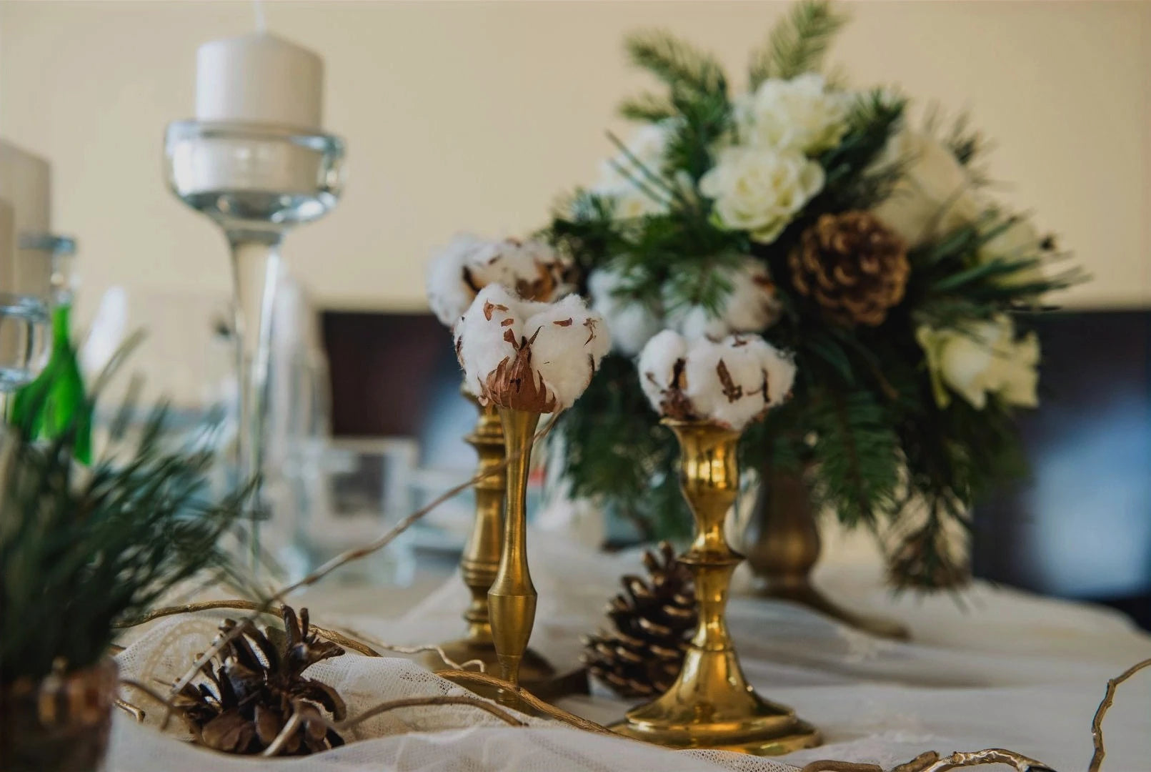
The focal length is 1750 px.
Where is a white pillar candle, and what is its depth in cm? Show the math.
Position in the image: (259, 82)
Edge pixels: (196, 73), (322, 91)
Apparent span = sqrt((322 - 196)**2 + (91 - 73)**2) = 127 px
True span ~ 7.6 cm
Depth = focal length * true span / apparent span = 1750 * 7.6 / 127 = 104.7 cm
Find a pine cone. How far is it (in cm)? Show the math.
Position in the image: (263, 691)
Edge pixels: (183, 715), (343, 652)
Apparent span = sqrt((343 - 183)**2 + (715 - 652)**2) = 172 px
True span ~ 6.8 cm
Depth = focal length * true span / apparent span = 1750 * 6.8 / 172 = 69.2 cm
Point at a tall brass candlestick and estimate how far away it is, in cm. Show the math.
Position in the image: (713, 649)
Edge pixels: (701, 421), (719, 748)
Apparent span = sqrt((719 - 701)**2 + (748 - 421)**2) = 327 px
True span ~ 15.0 cm
Depth = focal length * true span / apparent span = 1750 * 15.0 / 327 = 80.3 cm
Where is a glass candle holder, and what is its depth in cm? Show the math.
Position in the image: (254, 235)
Edge pixels: (251, 124), (254, 564)
Apparent span = sqrt((254 - 251)**2 + (564 - 124)**2) = 440 px
True span ~ 26.1 cm
Depth = focal length * true span / apparent span = 1750 * 26.1 / 440 = 103.8 cm
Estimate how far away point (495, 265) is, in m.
0.833
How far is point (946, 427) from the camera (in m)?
1.052
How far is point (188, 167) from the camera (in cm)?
102.9
